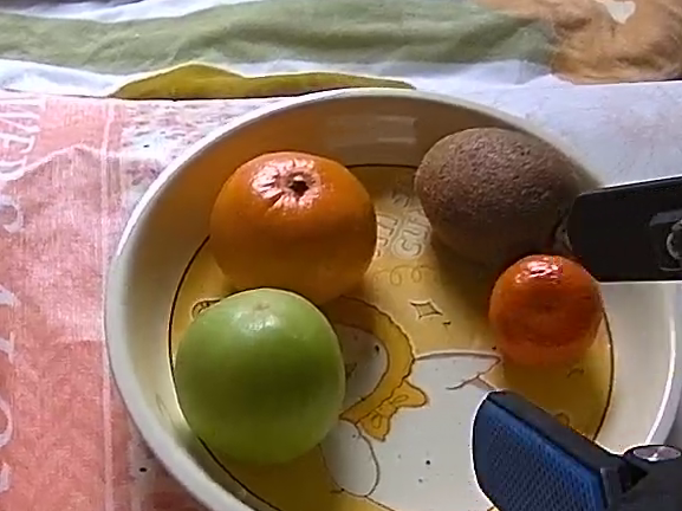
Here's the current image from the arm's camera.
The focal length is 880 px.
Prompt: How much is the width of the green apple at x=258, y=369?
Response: 0.049 metres.

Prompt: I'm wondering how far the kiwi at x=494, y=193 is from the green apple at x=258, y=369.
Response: 0.112 metres.

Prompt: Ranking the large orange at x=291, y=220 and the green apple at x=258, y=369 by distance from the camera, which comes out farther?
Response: The large orange.

